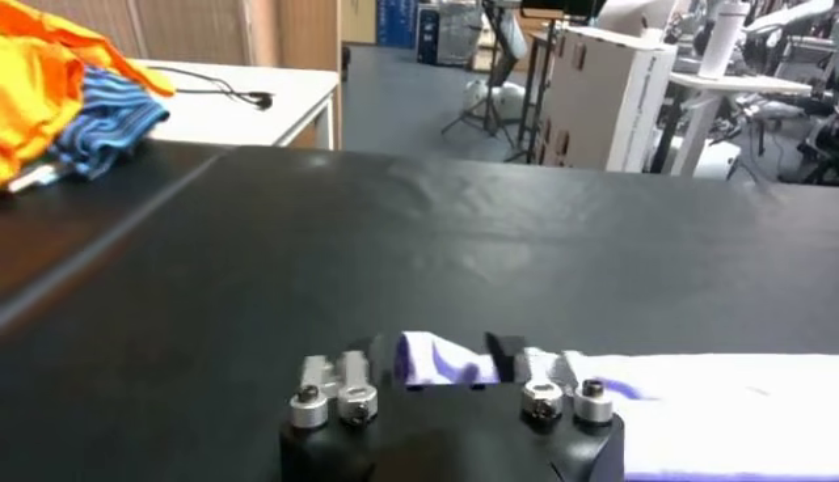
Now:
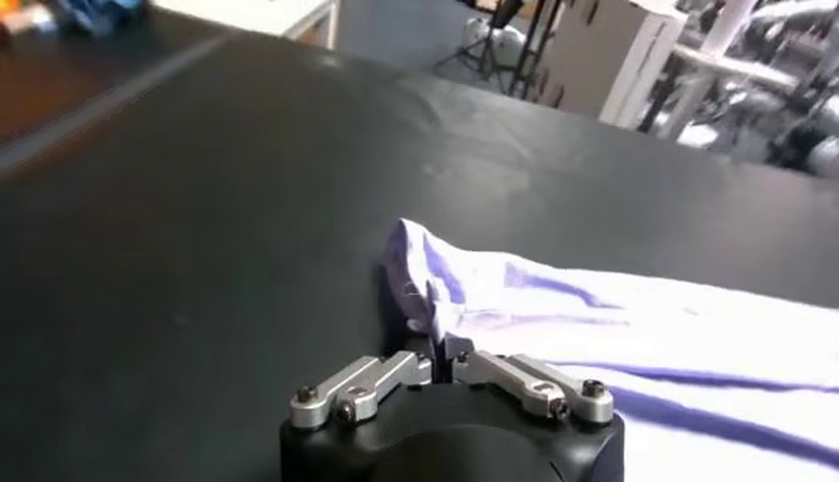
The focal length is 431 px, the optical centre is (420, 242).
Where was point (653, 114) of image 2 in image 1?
[667, 139]
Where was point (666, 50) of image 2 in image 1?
[662, 82]
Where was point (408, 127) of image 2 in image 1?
[399, 216]
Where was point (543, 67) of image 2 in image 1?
[544, 118]
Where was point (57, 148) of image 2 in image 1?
[38, 307]
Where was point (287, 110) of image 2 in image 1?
[275, 221]
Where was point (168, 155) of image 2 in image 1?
[149, 294]
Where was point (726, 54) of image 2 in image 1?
[727, 73]
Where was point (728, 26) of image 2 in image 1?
[721, 46]
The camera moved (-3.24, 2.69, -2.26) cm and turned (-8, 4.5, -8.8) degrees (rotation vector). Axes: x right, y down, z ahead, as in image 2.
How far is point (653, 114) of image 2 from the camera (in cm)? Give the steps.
Match in image 1: (667, 139)
Lens distortion: small
With the camera's turn undone = (667, 139) rotated by (8, -4.5, 8.8) degrees = (649, 116)
Parallax in x = 649 - 653 = -4 px, too small to triangulate
Depth by eye ≈ 221.9 cm
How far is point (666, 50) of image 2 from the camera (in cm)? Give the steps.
Match in image 1: (662, 82)
Lens distortion: small
With the camera's turn undone = (662, 82) rotated by (8, -4.5, 8.8) degrees = (658, 56)
Parallax in x = 658 - 666 = -8 px, too small to triangulate
Depth by eye ≈ 114.9 cm
